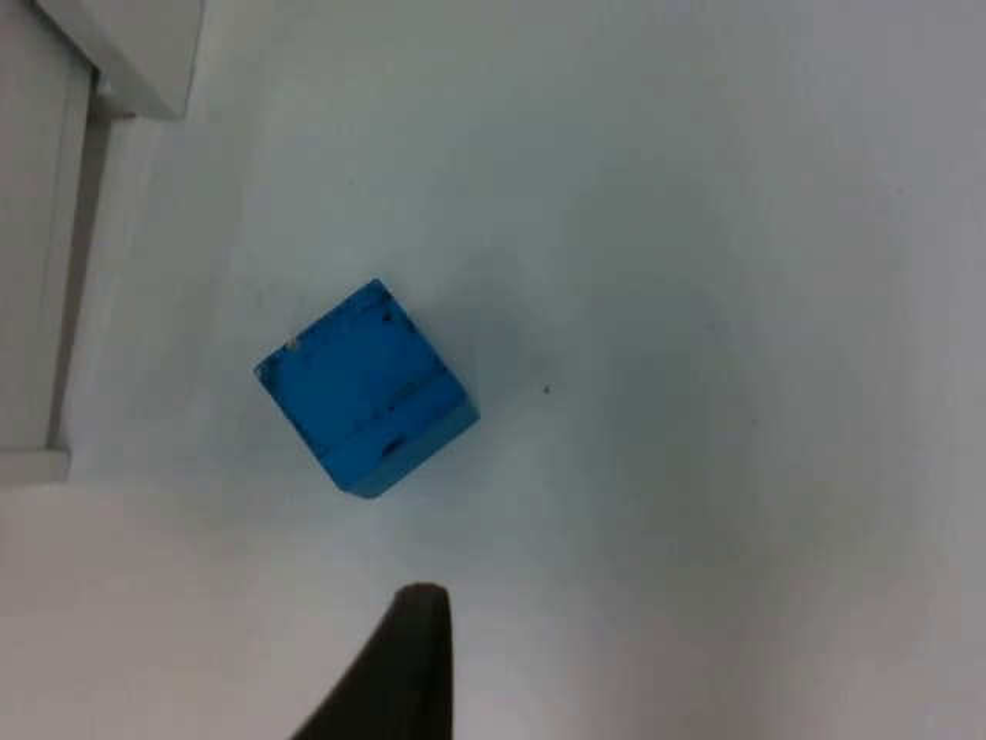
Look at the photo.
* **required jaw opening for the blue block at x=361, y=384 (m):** 0.048
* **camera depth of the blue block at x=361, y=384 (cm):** 29.0
